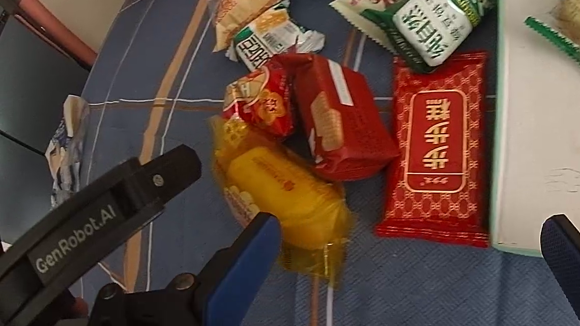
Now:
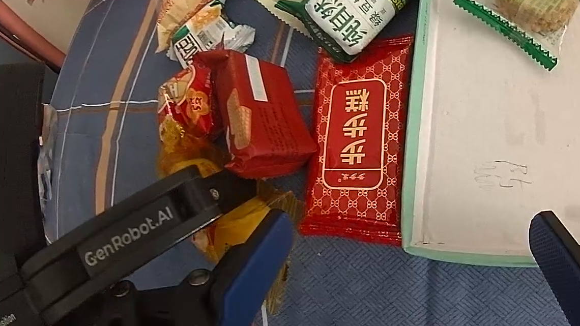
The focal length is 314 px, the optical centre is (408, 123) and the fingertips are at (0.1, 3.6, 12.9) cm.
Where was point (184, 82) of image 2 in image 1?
[257, 82]
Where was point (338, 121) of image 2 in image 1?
[419, 128]
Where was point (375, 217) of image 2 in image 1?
[457, 219]
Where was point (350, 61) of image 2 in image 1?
[430, 72]
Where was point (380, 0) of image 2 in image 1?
[460, 17]
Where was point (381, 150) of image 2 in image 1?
[463, 156]
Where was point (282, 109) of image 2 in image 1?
[366, 114]
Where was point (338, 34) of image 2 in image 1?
[422, 46]
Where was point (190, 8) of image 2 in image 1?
[253, 10]
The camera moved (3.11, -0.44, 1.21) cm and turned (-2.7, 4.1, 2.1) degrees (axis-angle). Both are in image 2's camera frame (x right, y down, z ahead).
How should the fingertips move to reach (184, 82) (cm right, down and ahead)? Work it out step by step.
Match in image 1: (257, 82)
Lens distortion: too large to triangulate
Depth by eye ≈ 14.9 cm
Right of the camera ≈ -13.1 cm
Down from the camera ≈ -2.4 cm
From the fingertips = (right, down, depth) − fingertips = (-13.1, -2.4, 14.9) − (0.1, 3.6, 12.9) = (-13.2, -6.0, 2.0) cm
Between the fingers? no
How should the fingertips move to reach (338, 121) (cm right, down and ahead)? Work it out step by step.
Match in image 1: (419, 128)
Lens distortion: small
Without the rotation = (419, 128) rotated by (2.7, -4.1, -2.1) degrees = (396, 113)
Disparity in x = 396 − 338 = 58 px
Pixels from centre = 396 − 408 = -12 px
Depth = (focal length × move right − pixels from centre × move ahead) / disparity = (314 × 3.11 − (-12) × 1.21) / 58 = (976.54 − (-14.52)) / 58 = 991.06 / 58 = 17.1 cm
Right of the camera = (x − centre x) × depth / focal length = (338 − 408) × 17.1 / 314 = -3.8 cm
Down from the camera = (y − centre y) × depth / focal length = (121 − 123) × 17.1 / 314 = -0.1 cm
From the fingertips = (right, down, depth) − fingertips = (-3.8, -0.1, 17.1) − (0.1, 3.6, 12.9) = (-3.9, -3.7, 4.2) cm
Between the fingers? no
